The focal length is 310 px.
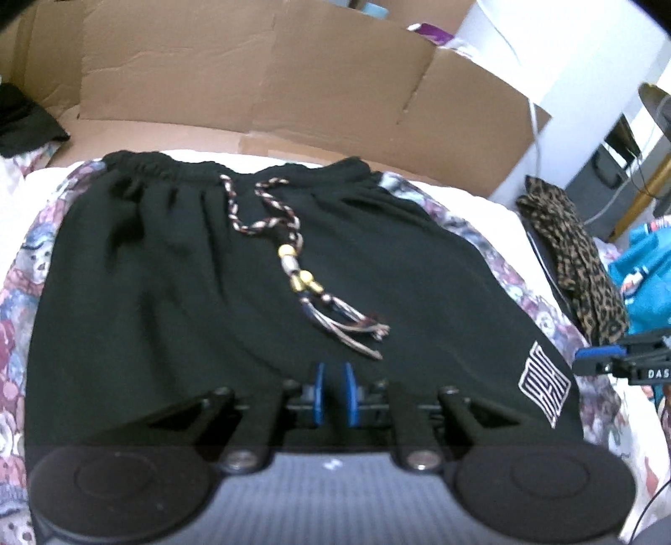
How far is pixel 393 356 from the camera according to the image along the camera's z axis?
0.22 metres

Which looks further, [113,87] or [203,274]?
[113,87]

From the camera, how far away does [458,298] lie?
0.967 ft

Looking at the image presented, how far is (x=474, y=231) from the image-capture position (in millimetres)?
368

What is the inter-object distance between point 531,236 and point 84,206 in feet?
1.99

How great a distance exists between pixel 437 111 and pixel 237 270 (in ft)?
1.29

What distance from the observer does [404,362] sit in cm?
22.3

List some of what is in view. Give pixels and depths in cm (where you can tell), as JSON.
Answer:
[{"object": "braided drawstring", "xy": [294, 260], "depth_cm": 23.0}, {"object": "floral bedspread", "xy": [25, 294]}, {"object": "white logo", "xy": [545, 386], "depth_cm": 27.9}]

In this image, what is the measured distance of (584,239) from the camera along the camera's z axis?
0.39 metres

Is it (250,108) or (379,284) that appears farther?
(250,108)

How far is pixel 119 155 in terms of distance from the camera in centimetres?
21.6

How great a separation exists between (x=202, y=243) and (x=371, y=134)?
0.34 meters

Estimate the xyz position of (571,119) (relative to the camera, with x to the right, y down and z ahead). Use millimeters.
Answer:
(452, -335, 383)

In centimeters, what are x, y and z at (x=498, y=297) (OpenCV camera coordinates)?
(19.5, 0.3, 33.1)

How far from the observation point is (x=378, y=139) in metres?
0.44

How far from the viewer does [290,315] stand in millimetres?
208

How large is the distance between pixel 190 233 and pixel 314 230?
10.5 cm

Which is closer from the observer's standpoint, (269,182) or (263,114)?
(269,182)
